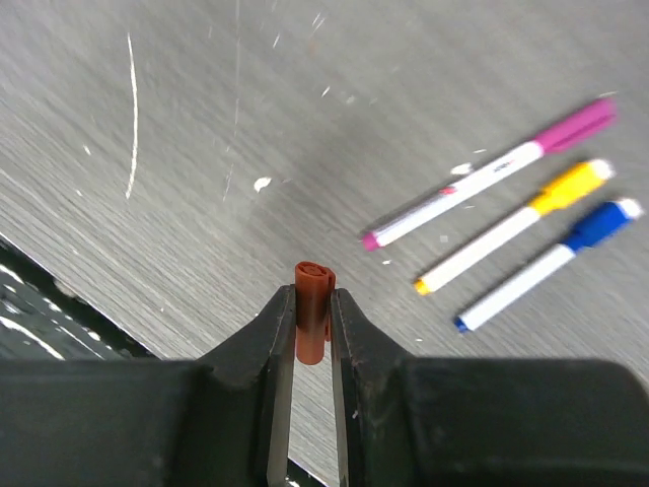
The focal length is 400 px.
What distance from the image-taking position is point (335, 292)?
0.13m

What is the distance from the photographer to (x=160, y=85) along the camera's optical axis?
20.1cm

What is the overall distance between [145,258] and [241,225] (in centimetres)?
5.6

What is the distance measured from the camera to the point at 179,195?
21.1cm

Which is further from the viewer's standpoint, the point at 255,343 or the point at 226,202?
the point at 226,202

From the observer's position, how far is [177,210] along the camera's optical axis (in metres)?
0.21

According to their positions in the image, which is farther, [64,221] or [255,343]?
[64,221]

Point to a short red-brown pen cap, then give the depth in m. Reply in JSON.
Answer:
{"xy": [312, 283], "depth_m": 0.137}

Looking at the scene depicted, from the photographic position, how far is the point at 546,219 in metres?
0.21

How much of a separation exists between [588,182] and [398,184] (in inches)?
3.75

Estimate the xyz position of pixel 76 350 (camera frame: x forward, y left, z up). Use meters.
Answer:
(0.226, 0.139, -0.059)

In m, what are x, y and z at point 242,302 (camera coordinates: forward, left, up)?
(0.222, 0.042, -0.030)

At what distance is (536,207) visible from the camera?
20.5cm

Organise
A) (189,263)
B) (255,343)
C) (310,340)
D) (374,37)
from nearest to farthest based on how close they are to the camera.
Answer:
1. (255,343)
2. (310,340)
3. (374,37)
4. (189,263)

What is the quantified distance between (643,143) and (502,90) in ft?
0.27

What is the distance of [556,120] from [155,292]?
0.765 feet

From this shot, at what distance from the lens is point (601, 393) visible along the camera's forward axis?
0.106ft

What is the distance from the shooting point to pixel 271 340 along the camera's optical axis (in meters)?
0.09
